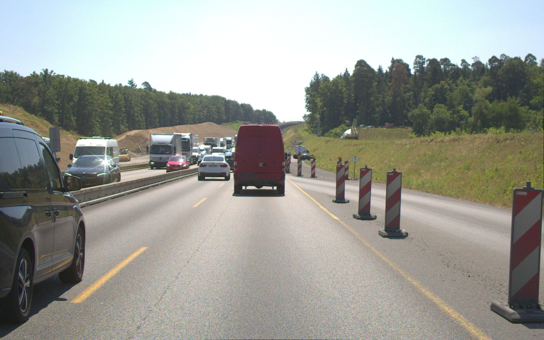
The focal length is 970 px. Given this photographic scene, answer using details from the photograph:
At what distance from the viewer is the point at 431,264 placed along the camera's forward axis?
1350cm

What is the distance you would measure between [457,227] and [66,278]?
11.8 meters

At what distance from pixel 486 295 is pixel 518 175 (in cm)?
3251

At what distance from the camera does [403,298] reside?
10.3m

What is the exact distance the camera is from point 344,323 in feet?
28.5

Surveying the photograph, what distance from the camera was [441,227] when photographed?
797 inches

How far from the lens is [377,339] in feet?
26.2

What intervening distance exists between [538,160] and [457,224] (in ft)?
77.1

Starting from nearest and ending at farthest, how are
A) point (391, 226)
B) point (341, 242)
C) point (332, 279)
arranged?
1. point (332, 279)
2. point (341, 242)
3. point (391, 226)

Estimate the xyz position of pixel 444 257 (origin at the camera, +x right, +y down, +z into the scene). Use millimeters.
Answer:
(2605, 1339, 14467)

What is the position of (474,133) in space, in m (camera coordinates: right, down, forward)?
(14.67, -2.38, 69.63)

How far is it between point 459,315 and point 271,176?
26.4m

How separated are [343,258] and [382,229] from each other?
218 inches

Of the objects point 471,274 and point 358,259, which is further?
point 358,259

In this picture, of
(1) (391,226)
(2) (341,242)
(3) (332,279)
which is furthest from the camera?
(1) (391,226)

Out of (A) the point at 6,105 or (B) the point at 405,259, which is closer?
(B) the point at 405,259

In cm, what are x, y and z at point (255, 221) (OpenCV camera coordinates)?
(-33, 121, 2137)

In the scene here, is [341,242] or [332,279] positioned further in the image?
[341,242]

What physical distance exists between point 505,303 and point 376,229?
1004cm

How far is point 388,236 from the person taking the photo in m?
18.0

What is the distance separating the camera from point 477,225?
2120 centimetres

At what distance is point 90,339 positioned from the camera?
26.0 feet

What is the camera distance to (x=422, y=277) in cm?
1206
